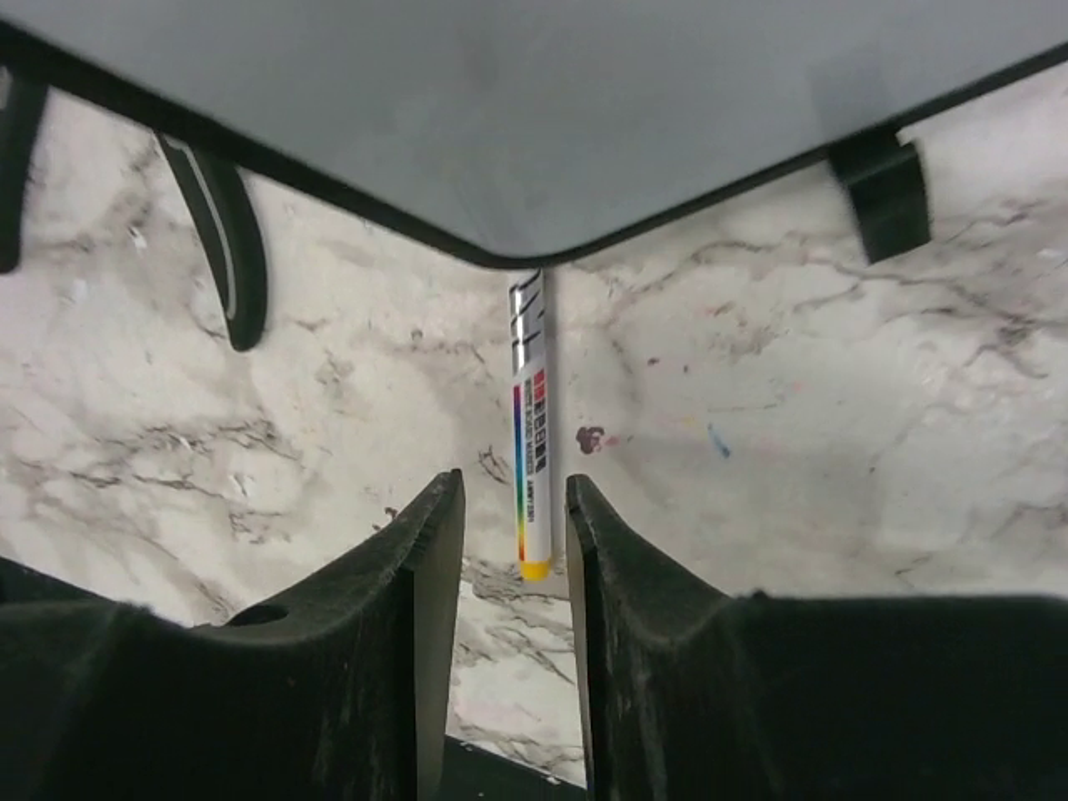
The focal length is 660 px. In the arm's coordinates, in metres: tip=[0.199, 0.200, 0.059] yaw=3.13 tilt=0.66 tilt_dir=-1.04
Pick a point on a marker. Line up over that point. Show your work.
Marker: at (528, 291)
Where the gripper would land: (577, 427)
Gap right in the image ≈ -0.013 m
Gap up in the image ≈ 0.039 m
Image right, in the arm's axes = (cos(yaw), sin(yaw)) = (cos(3.13), sin(3.13)) = (-1.000, 0.012)
Image up, in the arm's axes = (-sin(yaw), cos(yaw)) = (-0.012, -1.000)
Move = gap right × image right + gap up × image up = -0.013 × (-1.000, 0.012) + 0.039 × (-0.012, -1.000) = (0.013, -0.039) m
New position = tip + move = (0.199, 0.200) + (0.013, -0.039) = (0.212, 0.161) m
Length of the move = √(0.013² + (-0.039)²) = 0.041 m
Lined up already (within 0.02 m)? 0.041 ≥ 0.02, so no
